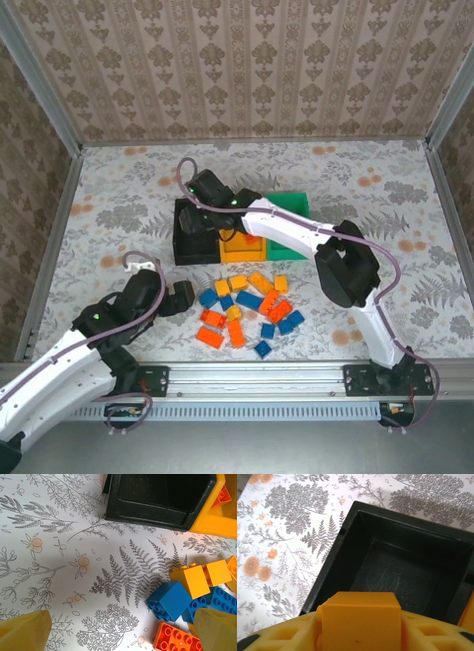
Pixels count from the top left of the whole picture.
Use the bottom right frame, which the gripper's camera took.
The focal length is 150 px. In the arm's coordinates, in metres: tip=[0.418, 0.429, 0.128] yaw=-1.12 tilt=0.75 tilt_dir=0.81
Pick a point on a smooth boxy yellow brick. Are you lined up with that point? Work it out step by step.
Smooth boxy yellow brick: at (359, 616)
Going straight down, the gripper lands at: (358, 617)
Offset right in the picture ≈ 0.008 m
Offset up in the picture ≈ 0.004 m
Picture right, in the arm's axes = (cos(yaw), sin(yaw)) = (cos(-1.12), sin(-1.12)) = (0.436, -0.900)
Picture up, in the arm's axes = (-sin(yaw), cos(yaw)) = (0.900, 0.436)
Move = offset right · picture right + offset up · picture up = 0.008 · (0.436, -0.900) + 0.004 · (0.900, 0.436) = (0.007, -0.005) m
New position = tip + move = (0.418, 0.429) + (0.007, -0.005) = (0.425, 0.424) m
Distance to move = √(0.007² + (-0.005)²) = 0.009 m
Lined up (within 0.02 m)? 0.009 < 0.02, so yes
